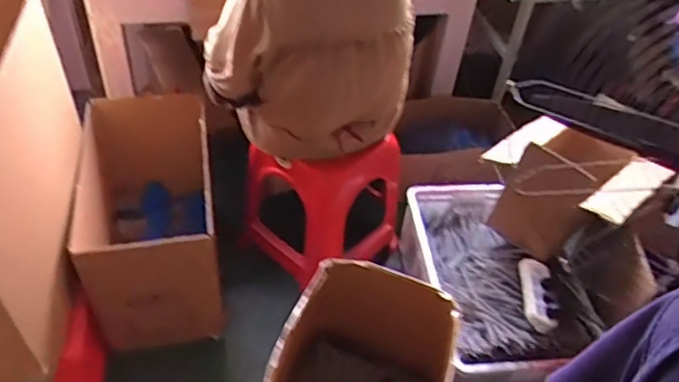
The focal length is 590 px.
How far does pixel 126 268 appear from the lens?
4.702 feet

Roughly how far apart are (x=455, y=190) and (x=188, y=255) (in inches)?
34.48

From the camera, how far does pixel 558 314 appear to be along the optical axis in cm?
148.4

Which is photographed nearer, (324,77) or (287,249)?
(324,77)

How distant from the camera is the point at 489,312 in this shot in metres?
1.51

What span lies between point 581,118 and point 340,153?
0.79 meters

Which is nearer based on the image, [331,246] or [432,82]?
[331,246]

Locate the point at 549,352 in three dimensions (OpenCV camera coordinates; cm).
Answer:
(51.9, 39.7, 146.1)

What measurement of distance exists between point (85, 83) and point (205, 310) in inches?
50.00

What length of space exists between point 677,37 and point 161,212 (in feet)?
6.64

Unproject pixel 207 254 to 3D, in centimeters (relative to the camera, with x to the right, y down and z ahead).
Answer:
(-32.2, 15.4, 144.2)

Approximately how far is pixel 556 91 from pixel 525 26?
153.9cm

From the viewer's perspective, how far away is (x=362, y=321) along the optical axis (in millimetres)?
1408

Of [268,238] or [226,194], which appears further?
[226,194]

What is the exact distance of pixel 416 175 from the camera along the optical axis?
181.7cm

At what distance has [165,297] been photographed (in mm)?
1539

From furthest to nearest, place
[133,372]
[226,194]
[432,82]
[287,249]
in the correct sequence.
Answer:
[432,82] → [226,194] → [287,249] → [133,372]

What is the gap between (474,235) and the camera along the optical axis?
187.2 cm

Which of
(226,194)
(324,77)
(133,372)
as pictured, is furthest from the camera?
(226,194)

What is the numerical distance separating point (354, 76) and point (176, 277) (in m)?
0.67

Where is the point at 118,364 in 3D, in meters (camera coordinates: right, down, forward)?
(-0.585, 0.459, 1.570)

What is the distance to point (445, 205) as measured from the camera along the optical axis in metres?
1.87

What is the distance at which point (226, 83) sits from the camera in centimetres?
130.9
